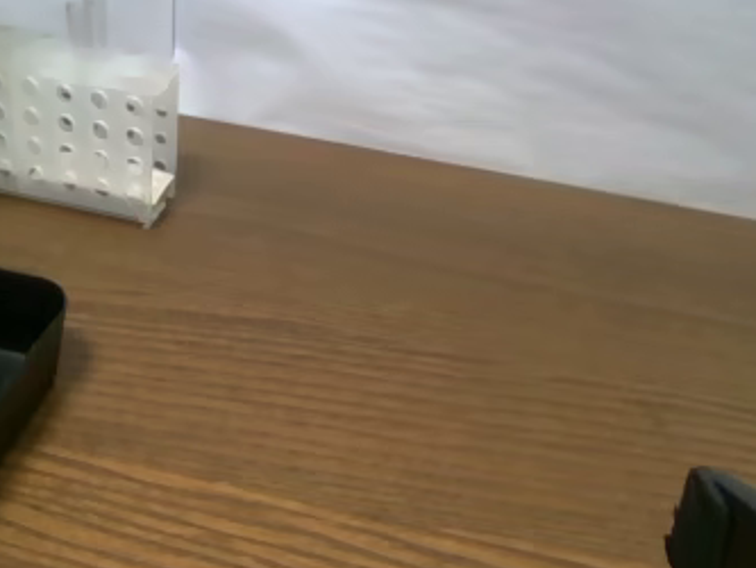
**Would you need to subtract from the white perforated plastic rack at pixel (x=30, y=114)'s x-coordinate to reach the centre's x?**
no

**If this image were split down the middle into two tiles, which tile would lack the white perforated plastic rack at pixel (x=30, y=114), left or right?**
right

